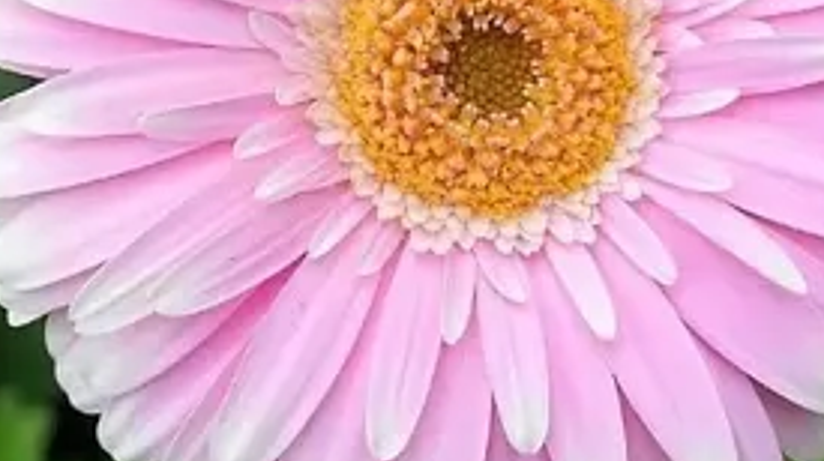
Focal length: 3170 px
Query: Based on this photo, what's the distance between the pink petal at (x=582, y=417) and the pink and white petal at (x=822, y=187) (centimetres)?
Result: Approx. 3.1 centimetres
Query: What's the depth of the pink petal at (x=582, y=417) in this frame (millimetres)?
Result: Approx. 293 millimetres
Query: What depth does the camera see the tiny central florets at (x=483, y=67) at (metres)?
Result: Approx. 0.325 metres
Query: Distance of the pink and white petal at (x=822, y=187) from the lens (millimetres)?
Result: Approx. 291 millimetres
